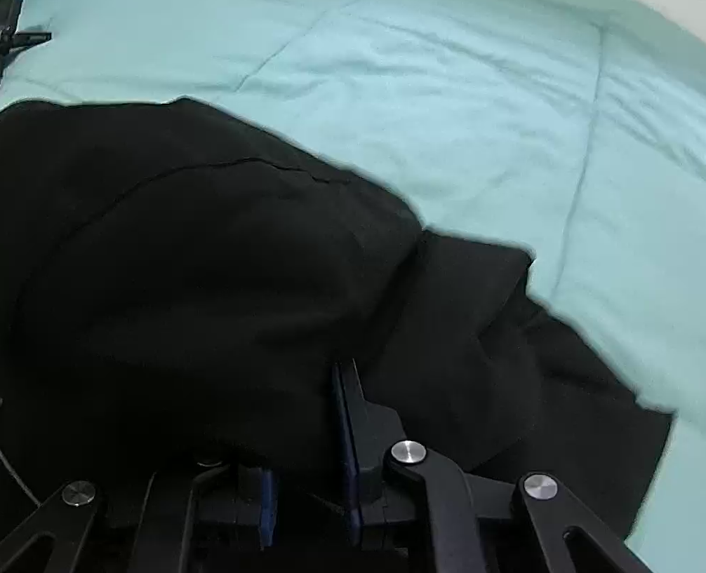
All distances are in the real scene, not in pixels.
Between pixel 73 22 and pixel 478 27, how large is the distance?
0.68 metres

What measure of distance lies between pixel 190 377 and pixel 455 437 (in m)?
0.10

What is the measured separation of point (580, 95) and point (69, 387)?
1.870ft

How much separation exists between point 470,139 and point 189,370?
1.263 feet

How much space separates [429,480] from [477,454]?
83 millimetres

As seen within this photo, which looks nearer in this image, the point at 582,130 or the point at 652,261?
the point at 652,261

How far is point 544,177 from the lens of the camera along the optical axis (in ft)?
1.24

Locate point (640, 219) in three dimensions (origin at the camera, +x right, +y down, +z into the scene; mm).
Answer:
(288, -61, 358)

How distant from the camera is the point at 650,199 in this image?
371 mm

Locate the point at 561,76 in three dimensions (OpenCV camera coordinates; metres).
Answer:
(0.275, -0.261, 0.462)

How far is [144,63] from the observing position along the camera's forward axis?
44.9cm

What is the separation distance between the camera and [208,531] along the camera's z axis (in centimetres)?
6.3

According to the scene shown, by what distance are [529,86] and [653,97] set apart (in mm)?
211

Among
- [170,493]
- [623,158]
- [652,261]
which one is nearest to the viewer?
[170,493]

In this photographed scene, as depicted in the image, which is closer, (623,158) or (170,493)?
(170,493)

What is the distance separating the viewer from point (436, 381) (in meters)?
0.14

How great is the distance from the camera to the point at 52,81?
0.44 m

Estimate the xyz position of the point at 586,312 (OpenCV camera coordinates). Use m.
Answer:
(0.188, 0.023, 0.311)

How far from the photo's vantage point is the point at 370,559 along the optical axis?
0.16 metres

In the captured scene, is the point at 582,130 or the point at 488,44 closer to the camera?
the point at 582,130

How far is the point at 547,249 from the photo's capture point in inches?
13.36

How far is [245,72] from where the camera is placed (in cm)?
43.6

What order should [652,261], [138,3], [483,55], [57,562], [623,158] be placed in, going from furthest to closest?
[138,3], [483,55], [623,158], [652,261], [57,562]
